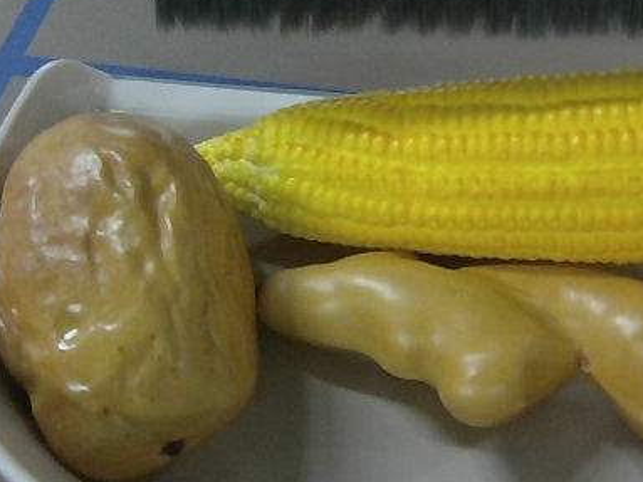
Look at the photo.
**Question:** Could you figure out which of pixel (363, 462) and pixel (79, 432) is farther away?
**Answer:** pixel (363, 462)

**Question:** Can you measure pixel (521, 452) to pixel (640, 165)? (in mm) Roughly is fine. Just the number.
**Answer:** 80

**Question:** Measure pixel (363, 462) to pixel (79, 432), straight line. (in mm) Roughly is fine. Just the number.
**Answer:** 72

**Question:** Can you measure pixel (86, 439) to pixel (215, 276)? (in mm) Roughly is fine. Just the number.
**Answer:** 45

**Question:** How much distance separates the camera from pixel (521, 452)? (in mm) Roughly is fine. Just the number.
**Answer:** 203

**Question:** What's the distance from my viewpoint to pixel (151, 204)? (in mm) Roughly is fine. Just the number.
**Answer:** 175

